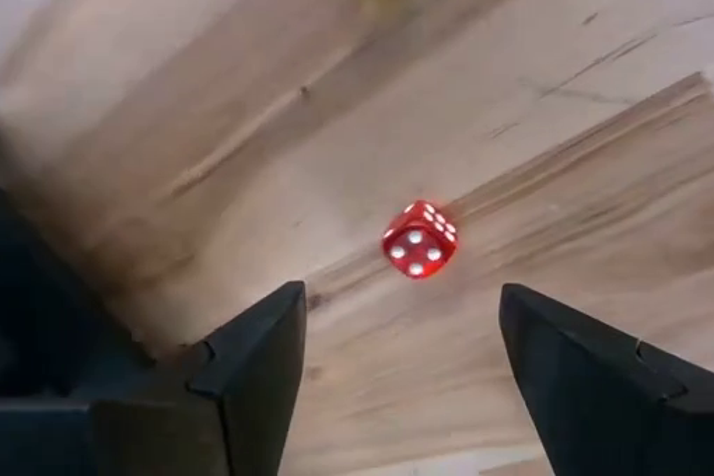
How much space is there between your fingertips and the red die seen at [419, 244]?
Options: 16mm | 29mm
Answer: 16mm
